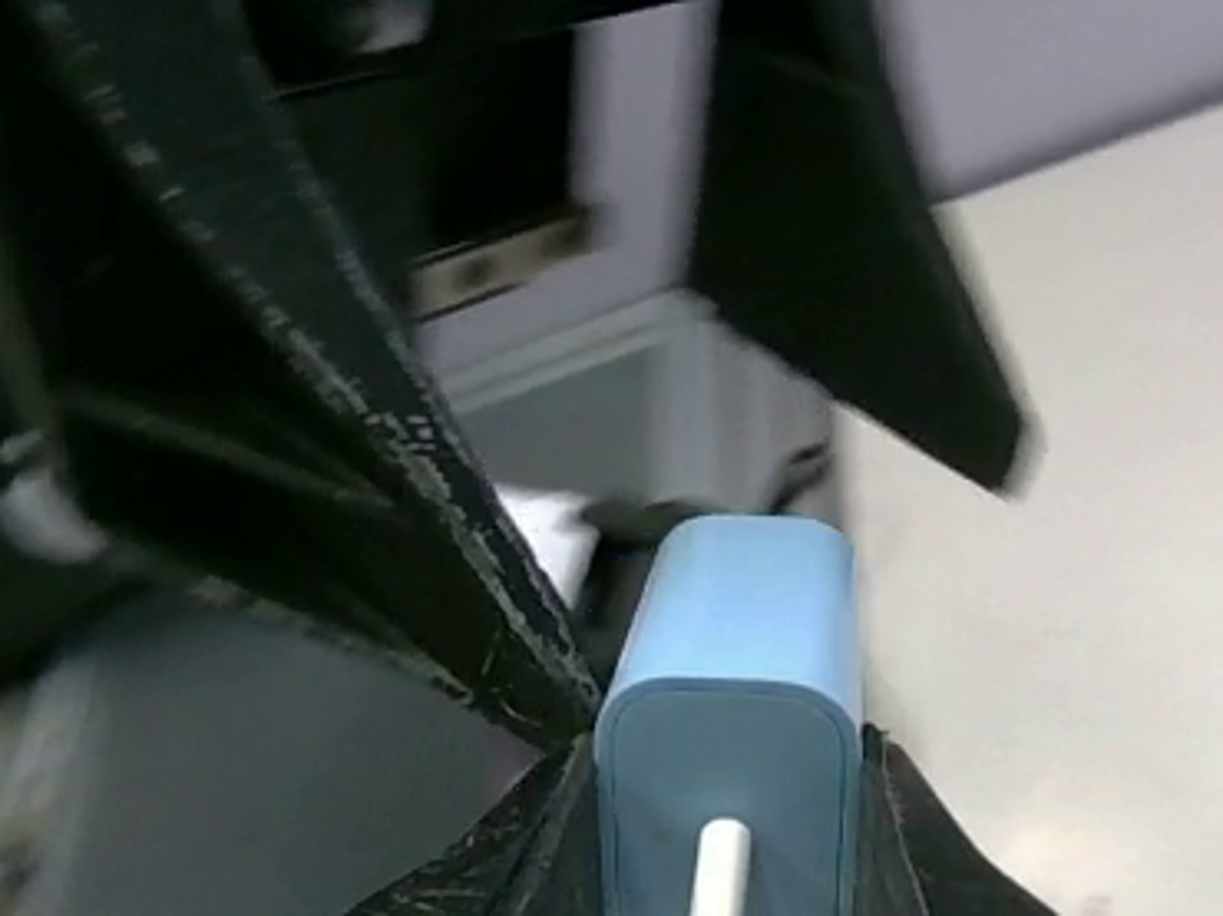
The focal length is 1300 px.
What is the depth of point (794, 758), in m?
0.131
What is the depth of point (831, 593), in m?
0.150
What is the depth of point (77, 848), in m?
0.751
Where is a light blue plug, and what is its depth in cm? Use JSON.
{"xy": [732, 709], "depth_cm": 12.9}
